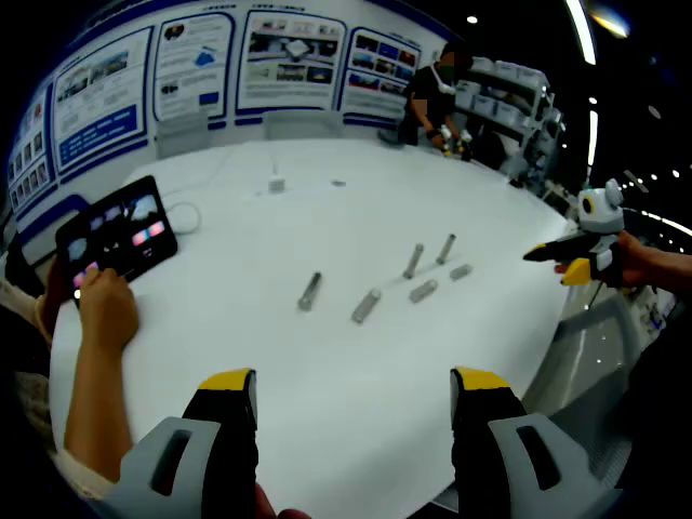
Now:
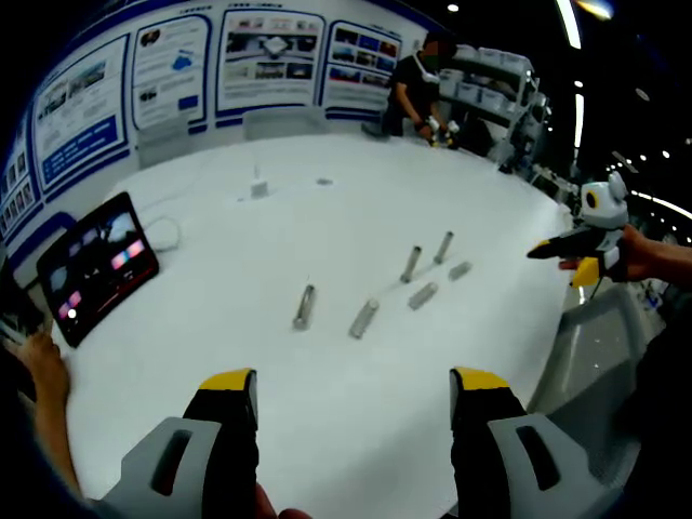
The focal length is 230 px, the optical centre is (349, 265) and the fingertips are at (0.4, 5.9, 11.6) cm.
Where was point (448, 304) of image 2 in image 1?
[448, 302]
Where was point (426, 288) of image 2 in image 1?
[426, 284]
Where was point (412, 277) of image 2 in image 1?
[414, 274]
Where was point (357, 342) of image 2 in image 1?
[358, 327]
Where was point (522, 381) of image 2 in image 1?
[518, 379]
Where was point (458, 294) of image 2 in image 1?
[458, 294]
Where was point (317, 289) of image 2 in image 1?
[323, 276]
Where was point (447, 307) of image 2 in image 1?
[446, 305]
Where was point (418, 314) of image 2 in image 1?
[419, 307]
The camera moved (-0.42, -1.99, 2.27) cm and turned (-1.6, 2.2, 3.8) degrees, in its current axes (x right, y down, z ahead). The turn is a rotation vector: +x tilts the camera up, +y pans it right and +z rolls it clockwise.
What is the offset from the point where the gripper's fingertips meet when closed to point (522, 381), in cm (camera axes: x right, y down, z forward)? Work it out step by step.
In image 1: (518, 379)
Lens distortion: too large to triangulate
Depth ≈ 20.8 cm
Right of the camera ≈ 22.7 cm
Down from the camera ≈ 15.2 cm
Offset = (right, down, depth) - fingertips = (22.7, 15.2, 20.8) - (0.4, 5.9, 11.6) = (22.3, 9.3, 9.2) cm
Between the fingers? no
